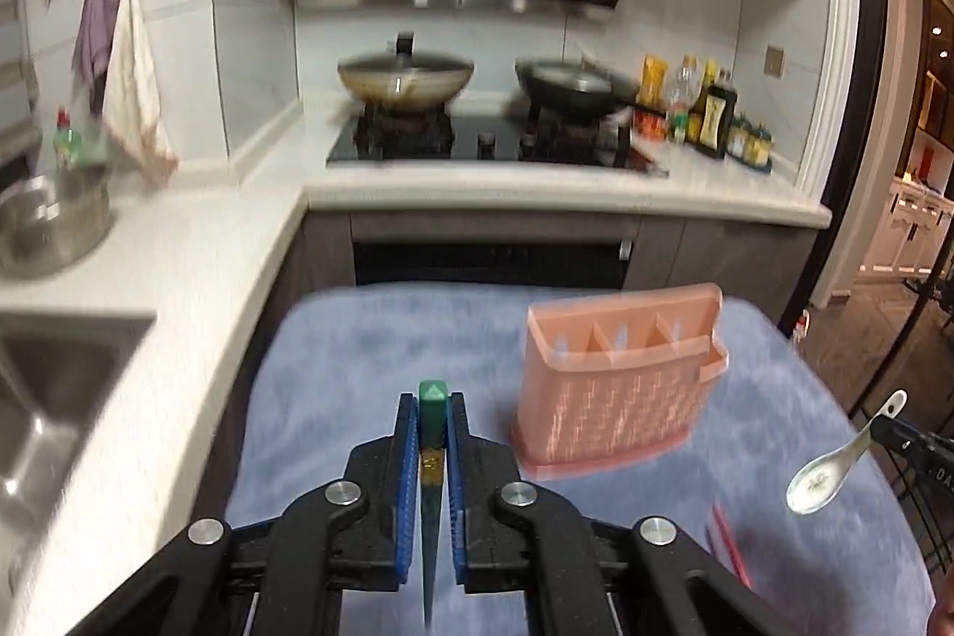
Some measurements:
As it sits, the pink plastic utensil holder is 141 mm tall.
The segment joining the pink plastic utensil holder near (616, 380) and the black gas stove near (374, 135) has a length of 838 mm.
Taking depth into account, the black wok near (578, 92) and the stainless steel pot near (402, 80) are 394 mm apart.
